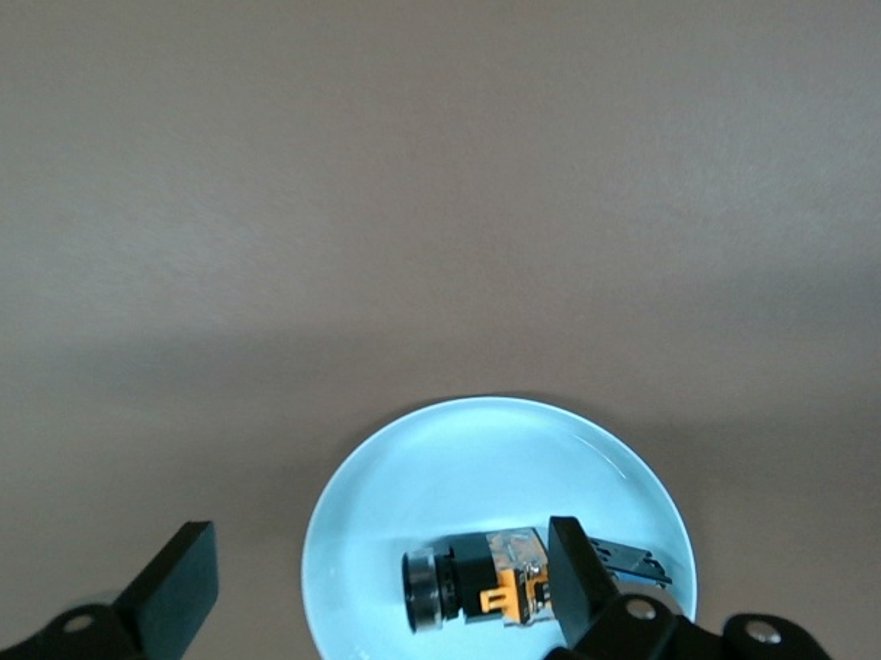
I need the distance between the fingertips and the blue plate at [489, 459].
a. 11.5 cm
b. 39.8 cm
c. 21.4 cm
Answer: a
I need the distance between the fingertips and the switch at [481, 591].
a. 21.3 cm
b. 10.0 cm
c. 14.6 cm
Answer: b
